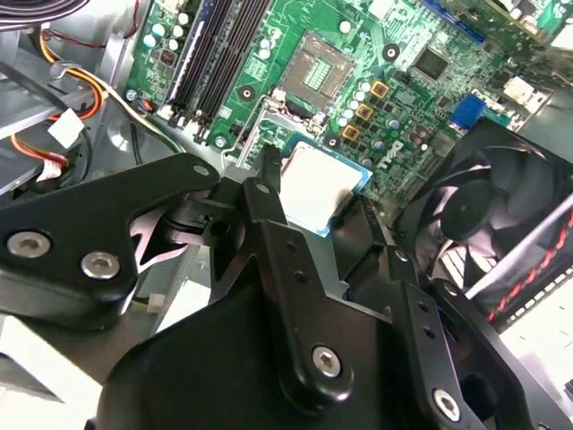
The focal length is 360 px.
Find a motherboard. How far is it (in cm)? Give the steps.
Pixel: (382, 81)
Edges: (143, 111), (530, 111)
Apparent size = 530 - 143 = 387 px
Actual size ≈ 26.9 cm
Depth = focal length × actual size / apparent size = 360 × 26.9 / 387 = 25.0 cm
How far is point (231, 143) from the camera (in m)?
0.280
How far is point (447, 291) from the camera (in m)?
0.116
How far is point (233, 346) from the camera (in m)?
0.065
